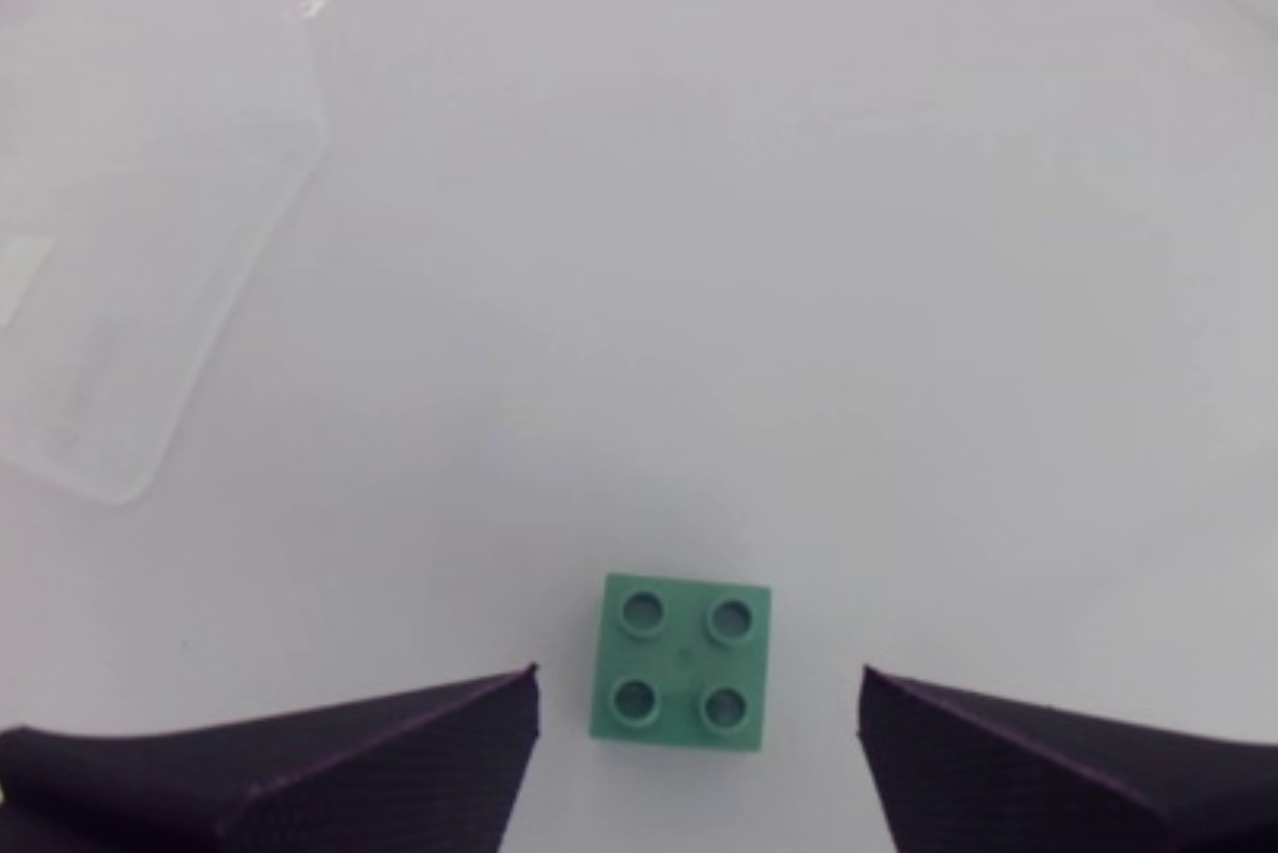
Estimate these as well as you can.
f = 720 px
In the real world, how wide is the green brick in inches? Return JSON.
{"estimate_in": 1.3}

